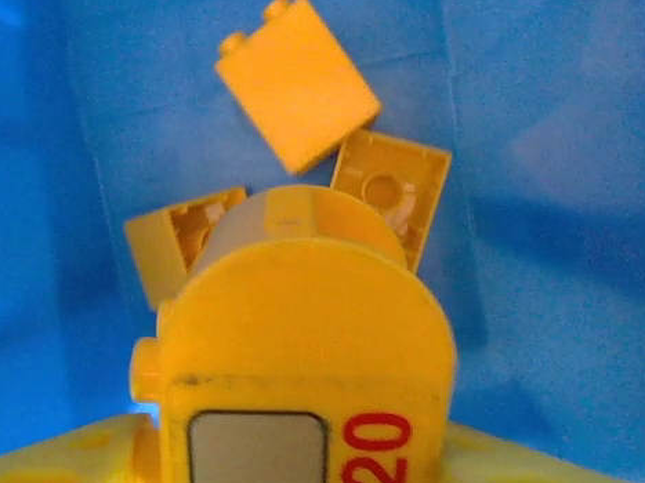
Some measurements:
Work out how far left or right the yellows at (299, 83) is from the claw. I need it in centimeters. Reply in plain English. For the yellows at (299, 83): 0.5 centimeters right.
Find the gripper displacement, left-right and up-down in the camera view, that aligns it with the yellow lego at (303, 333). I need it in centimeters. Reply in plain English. The move is 0.3 centimeters right and 3.0 centimeters up.
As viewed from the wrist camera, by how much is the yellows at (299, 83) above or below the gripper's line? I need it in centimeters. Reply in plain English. I'd say 4.5 centimeters up.
